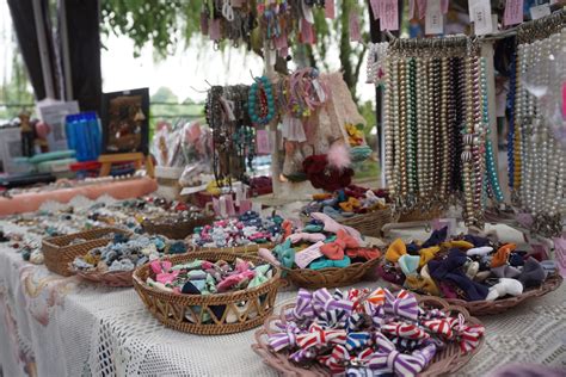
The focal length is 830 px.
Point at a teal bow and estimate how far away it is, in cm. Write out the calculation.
Location: (330, 263)
Opposite edges: (308, 266), (350, 261)
Size in the image = √((350 − 308)² + (266 − 261)²) = 42 px
Physical size ≈ 7.5 cm
Distance = focal length × physical size / size in the image = 830 × 7.5 / 42 = 148.2 cm
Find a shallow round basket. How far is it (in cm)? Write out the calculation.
Location: (220, 303)
Opposite edges: (141, 298), (274, 303)
Size in the image = √((274 − 141)² + (303 − 298)²) = 133 px
Physical size ≈ 21.1 cm
Distance = focal length × physical size / size in the image = 830 × 21.1 / 133 = 131.7 cm
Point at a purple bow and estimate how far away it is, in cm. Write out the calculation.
Location: (330, 301)
Opposite edges: (313, 298), (352, 306)
Size in the image = √((352 − 313)² + (306 − 298)²) = 40 px
Physical size ≈ 6.0 cm
Distance = focal length × physical size / size in the image = 830 × 6.0 / 40 = 124.5 cm
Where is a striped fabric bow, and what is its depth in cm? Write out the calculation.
Location: (320, 337)
Opposite edges: (296, 340), (345, 335)
Size in the image = √((345 − 296)² + (340 − 335)²) = 49 px
Physical size ≈ 6.9 cm
Distance = focal length × physical size / size in the image = 830 × 6.9 / 49 = 116.9 cm
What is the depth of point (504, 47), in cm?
166.0
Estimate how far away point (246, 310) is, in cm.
131.9
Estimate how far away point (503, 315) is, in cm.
133.0
